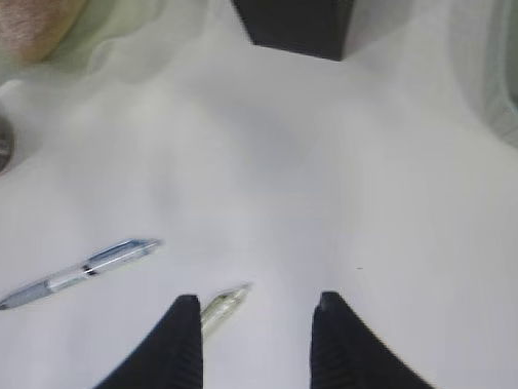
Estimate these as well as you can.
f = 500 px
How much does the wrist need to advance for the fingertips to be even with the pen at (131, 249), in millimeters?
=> 244 mm.
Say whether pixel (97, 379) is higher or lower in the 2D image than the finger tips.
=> Pixel (97, 379) is lower in the 2D image.
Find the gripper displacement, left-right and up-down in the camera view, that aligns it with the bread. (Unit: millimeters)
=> Just 155 mm left and 47 mm up.
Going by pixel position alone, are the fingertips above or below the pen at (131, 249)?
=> In the picture, the fingertips are below the pen at (131, 249).
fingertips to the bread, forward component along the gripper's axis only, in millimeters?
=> About 302 mm, forward only.
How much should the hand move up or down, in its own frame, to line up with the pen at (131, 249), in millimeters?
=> It's 123 mm down in the gripper's frame.
